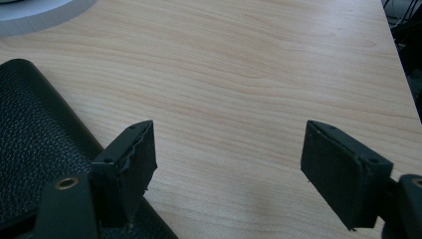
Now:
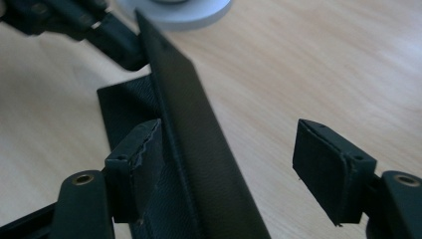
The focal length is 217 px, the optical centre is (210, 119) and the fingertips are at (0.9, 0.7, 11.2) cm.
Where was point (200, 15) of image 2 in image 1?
[51, 7]
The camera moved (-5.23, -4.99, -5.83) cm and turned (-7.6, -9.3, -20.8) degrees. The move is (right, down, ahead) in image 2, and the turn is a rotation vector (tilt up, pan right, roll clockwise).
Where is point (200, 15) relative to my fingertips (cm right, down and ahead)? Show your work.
Match in image 1: (51, 7)
Lens distortion: small
Corrected for the turn = (51, 7) rotated by (7.6, 9.3, 20.8) degrees = (141, -65)
Disparity in y = -65 − 15 = -80 px
Pixels from centre = -65 − 119 = -184 px
Depth = (focal length × move down − pixels from centre × move ahead) / disparity = (217 × (-4.99) − (-184) × (-5.83)) / (-80) = (-1082.83 − 1072.72) / (-80) = -2155.55 / (-80) = 26.9 cm
Right of the camera = (x − centre x) × depth / focal length = (200 − 210) × 26.9 / 217 = -1.2 cm
Down from the camera = (y − centre y) × depth / focal length = (15 − 119) × 26.9 / 217 = -12.9 cm
Offset = (right, down, depth) − fingertips = (-1.2, -12.9, 26.9) − (0.9, 0.7, 11.2) = (-2.1, -13.6, 15.7) cm
Between the fingers? no
